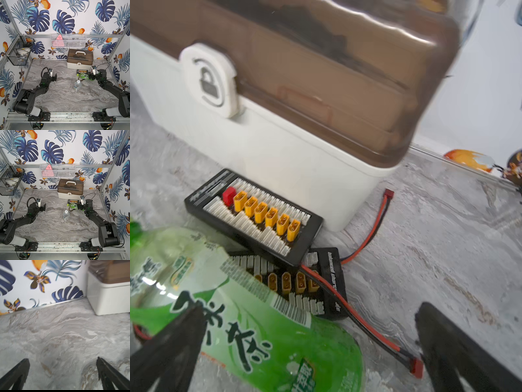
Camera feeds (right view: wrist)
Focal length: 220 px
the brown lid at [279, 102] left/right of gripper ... left
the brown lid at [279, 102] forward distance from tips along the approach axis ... 5 in
